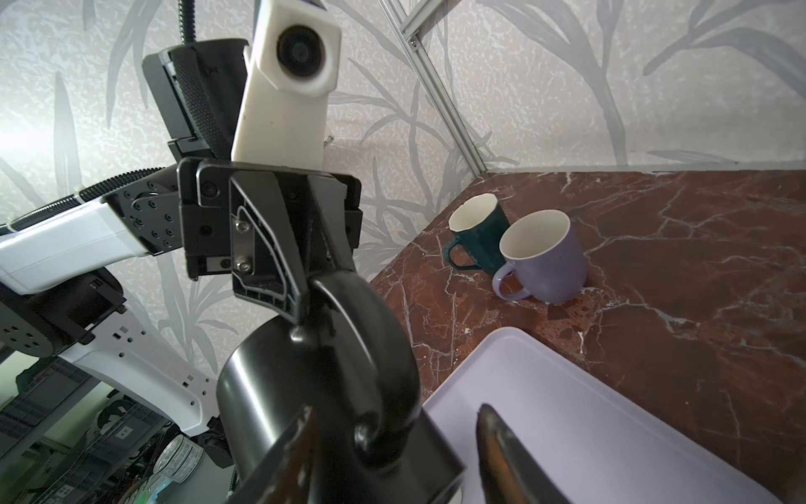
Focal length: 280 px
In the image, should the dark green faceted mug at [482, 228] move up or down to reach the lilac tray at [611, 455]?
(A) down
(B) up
A
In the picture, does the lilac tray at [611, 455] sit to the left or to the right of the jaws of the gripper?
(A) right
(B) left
A
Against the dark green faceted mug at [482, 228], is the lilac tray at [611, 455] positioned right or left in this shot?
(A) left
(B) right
B
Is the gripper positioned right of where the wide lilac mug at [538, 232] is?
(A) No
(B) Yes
A
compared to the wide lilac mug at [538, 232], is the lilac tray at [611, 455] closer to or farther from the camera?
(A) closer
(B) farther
A
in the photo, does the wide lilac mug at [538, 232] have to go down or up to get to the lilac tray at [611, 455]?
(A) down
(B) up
A
